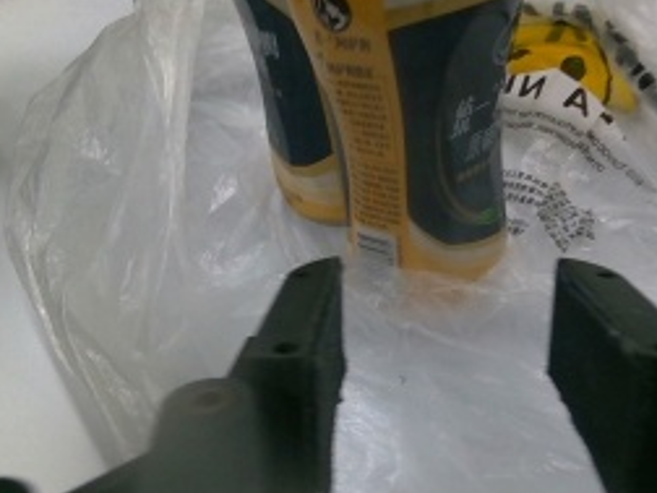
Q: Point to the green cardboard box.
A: The camera can't see the green cardboard box from here.
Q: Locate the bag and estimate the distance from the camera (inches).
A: x=447, y=426, 6.7 in
